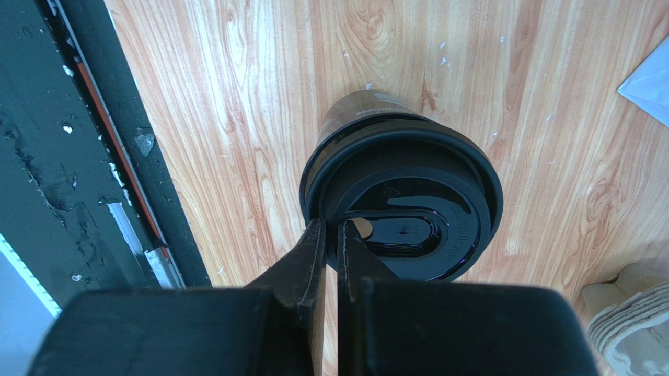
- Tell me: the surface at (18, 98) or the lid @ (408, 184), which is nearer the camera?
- That's the lid @ (408, 184).
